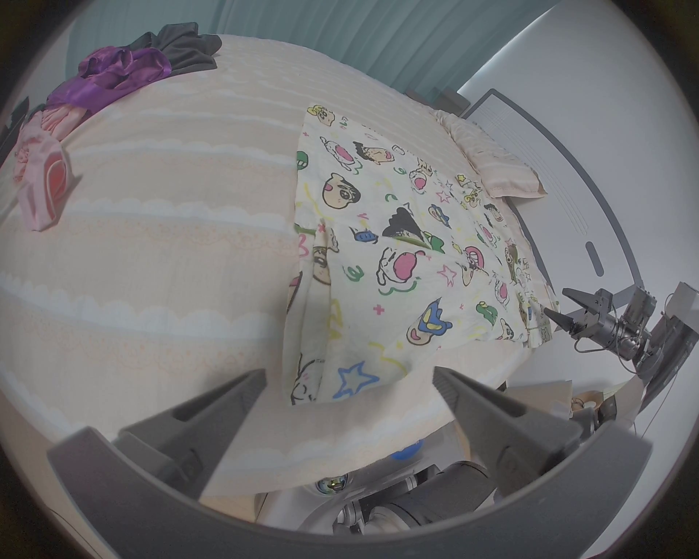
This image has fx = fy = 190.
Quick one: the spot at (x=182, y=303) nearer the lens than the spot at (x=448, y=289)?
Yep.

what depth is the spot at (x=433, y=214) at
25.0cm.

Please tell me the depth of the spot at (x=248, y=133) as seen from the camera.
15.3cm.

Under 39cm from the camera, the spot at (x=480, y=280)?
Yep.

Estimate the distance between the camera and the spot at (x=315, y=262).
11.4cm.

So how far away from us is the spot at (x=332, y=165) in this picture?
18.8cm.

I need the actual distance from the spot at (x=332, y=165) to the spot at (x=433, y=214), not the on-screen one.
15.7cm.

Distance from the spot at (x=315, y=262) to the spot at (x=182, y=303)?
8.2cm.

